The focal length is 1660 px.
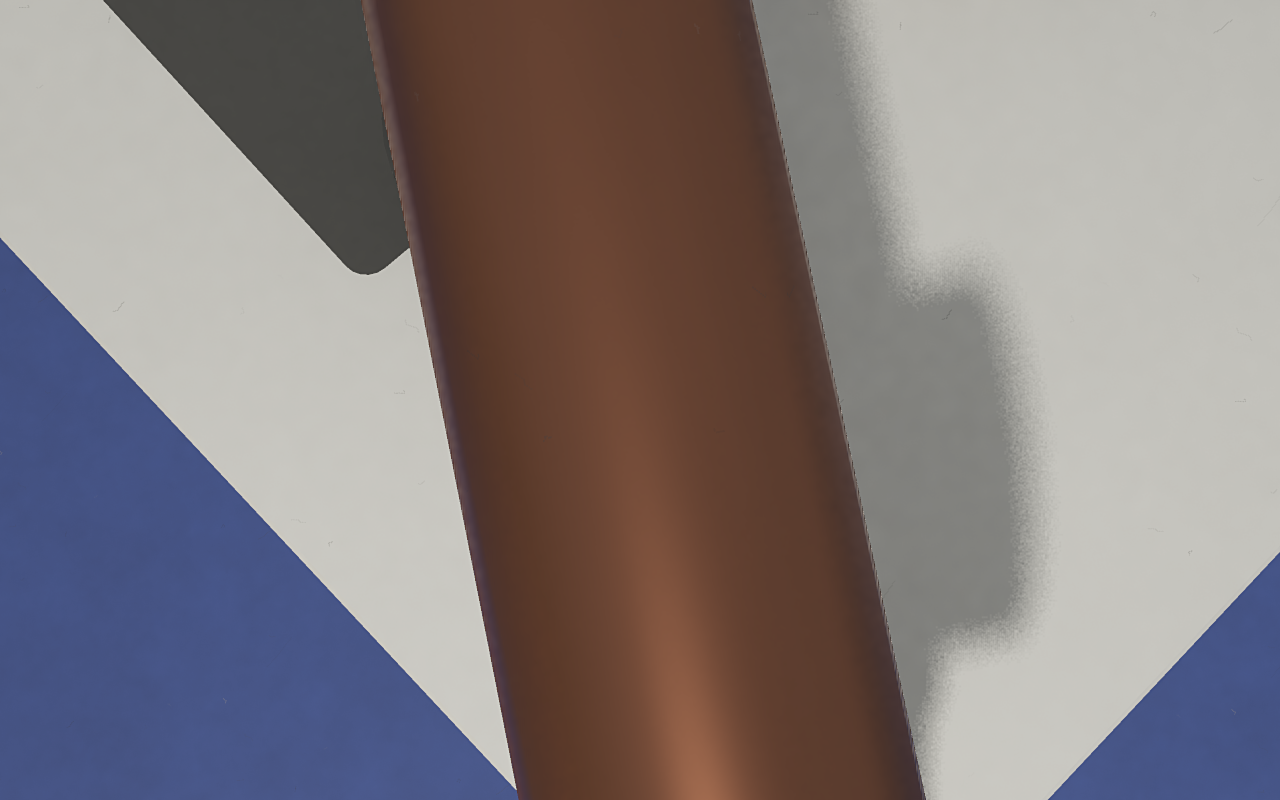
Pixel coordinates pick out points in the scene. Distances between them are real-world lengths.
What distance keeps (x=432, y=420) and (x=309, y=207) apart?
0.363ft

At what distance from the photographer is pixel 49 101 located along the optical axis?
0.736 m

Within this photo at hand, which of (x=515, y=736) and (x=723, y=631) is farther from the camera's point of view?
(x=515, y=736)

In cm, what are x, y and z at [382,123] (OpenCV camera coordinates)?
(-10.8, -11.6, 69.9)

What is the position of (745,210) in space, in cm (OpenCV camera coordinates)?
(1.9, -3.5, 30.6)

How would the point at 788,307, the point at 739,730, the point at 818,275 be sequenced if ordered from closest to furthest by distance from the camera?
the point at 739,730
the point at 788,307
the point at 818,275

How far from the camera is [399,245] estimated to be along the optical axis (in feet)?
2.358

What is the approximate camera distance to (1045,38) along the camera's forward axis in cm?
74.2

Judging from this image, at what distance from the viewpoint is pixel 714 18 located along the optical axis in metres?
0.312

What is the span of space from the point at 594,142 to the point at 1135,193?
1.583 ft

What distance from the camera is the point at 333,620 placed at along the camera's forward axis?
1.524 m

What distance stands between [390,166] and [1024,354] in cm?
27.9

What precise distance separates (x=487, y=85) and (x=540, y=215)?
0.026 m

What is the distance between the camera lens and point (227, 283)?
0.715 m

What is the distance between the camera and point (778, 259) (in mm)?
312

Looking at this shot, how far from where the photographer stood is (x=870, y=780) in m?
0.298

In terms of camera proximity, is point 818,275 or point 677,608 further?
point 818,275

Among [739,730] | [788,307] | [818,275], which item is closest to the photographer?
[739,730]

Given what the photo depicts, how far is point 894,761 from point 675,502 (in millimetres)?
65

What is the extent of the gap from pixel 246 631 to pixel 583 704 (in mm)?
1284

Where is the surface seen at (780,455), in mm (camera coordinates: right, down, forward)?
(25, 10, 301)

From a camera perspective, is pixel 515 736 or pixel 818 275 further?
pixel 818 275

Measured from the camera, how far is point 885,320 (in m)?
0.710
